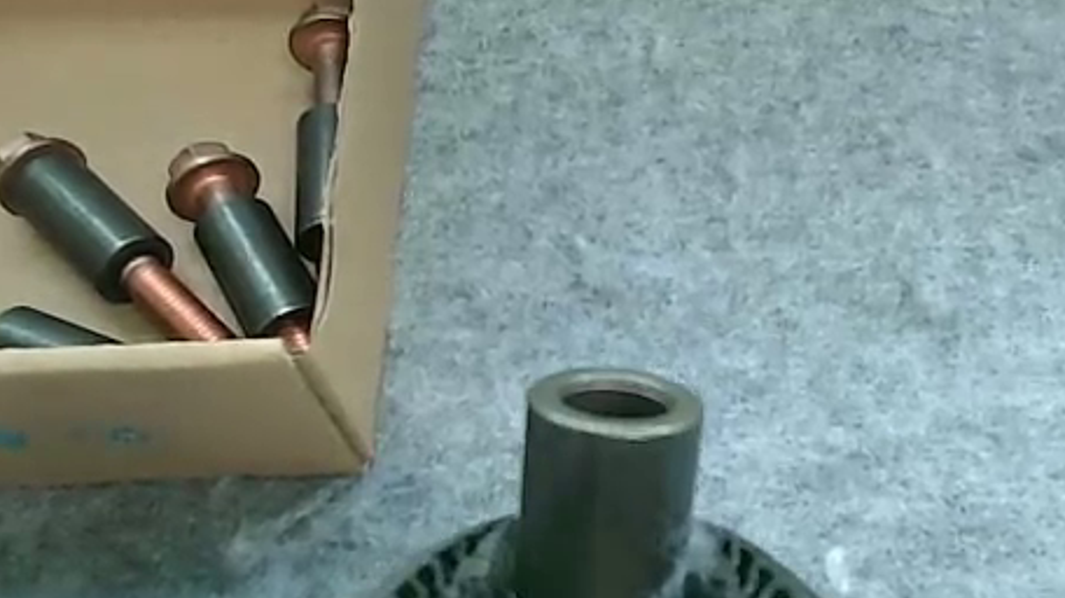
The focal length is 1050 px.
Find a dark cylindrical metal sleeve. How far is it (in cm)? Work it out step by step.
Location: (267, 286)
Opposite edges: (220, 281), (290, 243)
Size in the image = √((290 − 220)² + (281 − 243)²) = 80 px
Real size ≈ 1.6 cm
Distance = focal length × real size ÷ size in the image = 1050 × 1.6 ÷ 80 = 21.0 cm
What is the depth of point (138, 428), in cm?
19.4
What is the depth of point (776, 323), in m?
0.234
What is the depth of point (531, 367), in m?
0.230
